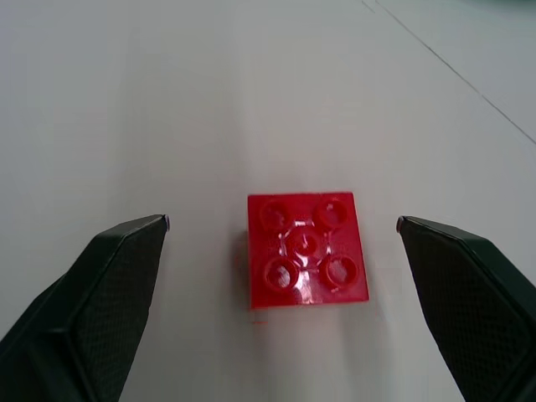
### Hey, how wide's the red cube?
3.3cm

